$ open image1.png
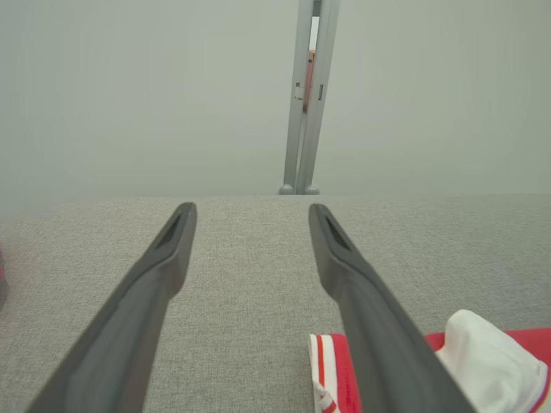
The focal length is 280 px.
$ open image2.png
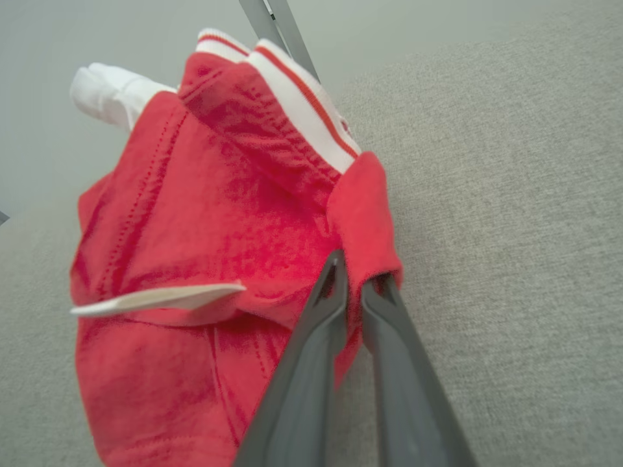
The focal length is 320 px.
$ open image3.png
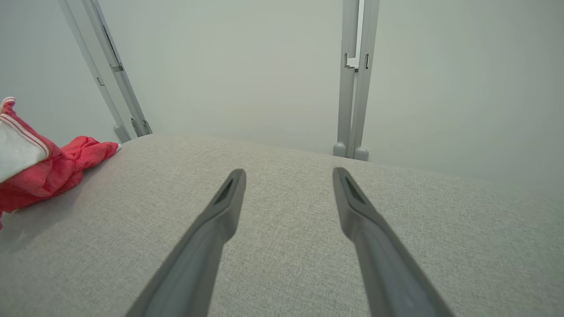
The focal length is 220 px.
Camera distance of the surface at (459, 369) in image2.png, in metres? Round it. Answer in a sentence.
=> The camera is separated from the surface at (459, 369) in image2.png by 0.11 m.
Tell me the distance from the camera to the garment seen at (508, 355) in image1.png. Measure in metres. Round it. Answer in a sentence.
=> Looking through the camera, the garment seen at (508, 355) in image1.png is about 0.18 m away.
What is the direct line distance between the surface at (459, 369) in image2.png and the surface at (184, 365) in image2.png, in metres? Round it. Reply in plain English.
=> Straight-line distance, the surface at (459, 369) in image2.png to the surface at (184, 365) in image2.png: 0.10 m.
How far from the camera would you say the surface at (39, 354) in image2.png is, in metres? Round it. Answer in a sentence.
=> The surface at (39, 354) in image2.png appears at a camera distance of 0.23 m.
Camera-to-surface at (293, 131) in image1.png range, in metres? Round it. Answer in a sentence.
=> The z-distance from the camera to the surface at (293, 131) in image1.png is 0.69 m.
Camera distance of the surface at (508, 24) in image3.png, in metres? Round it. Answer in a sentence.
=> The surface at (508, 24) in image3.png has a depth from the camera of 0.39 m.
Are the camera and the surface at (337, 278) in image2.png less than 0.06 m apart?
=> No.
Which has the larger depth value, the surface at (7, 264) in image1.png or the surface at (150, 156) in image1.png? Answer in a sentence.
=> Looking at the surface at (7, 264) in image1.png and the surface at (150, 156) in image1.png, the one further back is the surface at (150, 156) in image1.png.
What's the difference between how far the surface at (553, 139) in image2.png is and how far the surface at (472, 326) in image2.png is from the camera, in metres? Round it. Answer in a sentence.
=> From the viewpoint, the surface at (553, 139) in image2.png is farther than the surface at (472, 326) in image2.png by approximately 0.04 m.
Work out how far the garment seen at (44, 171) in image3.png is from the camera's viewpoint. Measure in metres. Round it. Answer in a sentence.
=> The garment seen at (44, 171) in image3.png appears at a camera distance of 0.33 m.
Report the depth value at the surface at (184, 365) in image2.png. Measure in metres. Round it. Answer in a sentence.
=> The distance from the camera to the surface at (184, 365) in image2.png is 0.12 m.
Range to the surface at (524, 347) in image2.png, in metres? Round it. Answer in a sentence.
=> The depth of the surface at (524, 347) in image2.png is 0.11 m.
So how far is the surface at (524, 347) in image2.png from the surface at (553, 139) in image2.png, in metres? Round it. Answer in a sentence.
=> The actual distance between the surface at (524, 347) in image2.png and the surface at (553, 139) in image2.png is close to 0.12 m.
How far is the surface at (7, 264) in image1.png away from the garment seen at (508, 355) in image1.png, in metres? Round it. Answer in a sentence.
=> The vector from the surface at (7, 264) in image1.png to the garment seen at (508, 355) in image1.png has a length of 0.43 m.
